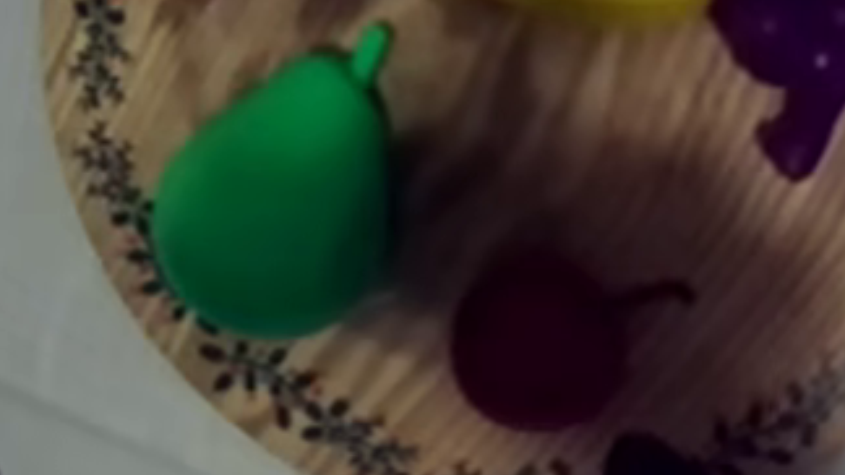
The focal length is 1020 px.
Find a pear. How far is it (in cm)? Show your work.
Location: (269, 212)
Opposite edges: (269, 338), (273, 77)
Size in pixels = √((273 − 269)² + (338 − 77)²) = 261 px
True size ≈ 7.2 cm
Distance = focal length × true size ÷ size in pixels = 1020 × 7.2 ÷ 261 = 28.1 cm
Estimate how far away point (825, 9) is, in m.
0.214
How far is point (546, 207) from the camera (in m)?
0.290
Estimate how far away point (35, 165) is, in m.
0.348
